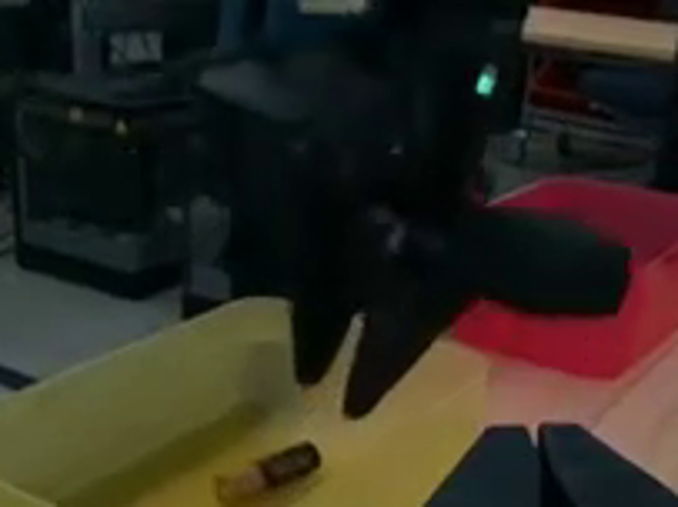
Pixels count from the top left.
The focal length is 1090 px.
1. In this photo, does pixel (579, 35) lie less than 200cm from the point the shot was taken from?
No.
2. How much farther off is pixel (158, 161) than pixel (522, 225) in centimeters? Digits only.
258
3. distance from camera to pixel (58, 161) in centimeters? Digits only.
308
